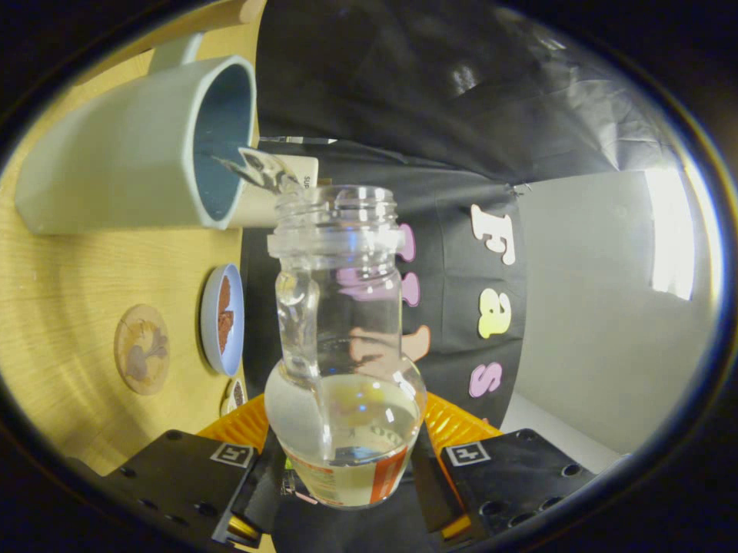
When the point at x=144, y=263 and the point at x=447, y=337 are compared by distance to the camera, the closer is the point at x=144, y=263.
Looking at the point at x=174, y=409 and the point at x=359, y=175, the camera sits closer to the point at x=174, y=409.
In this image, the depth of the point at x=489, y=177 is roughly 116.2 centimeters.
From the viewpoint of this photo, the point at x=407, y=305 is 89.2 centimeters away.
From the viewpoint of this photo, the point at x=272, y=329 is 70.9 centimeters away.
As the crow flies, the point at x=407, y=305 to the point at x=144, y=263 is 82.3 centimeters.
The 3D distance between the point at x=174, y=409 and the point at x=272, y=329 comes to 56.6 centimeters.
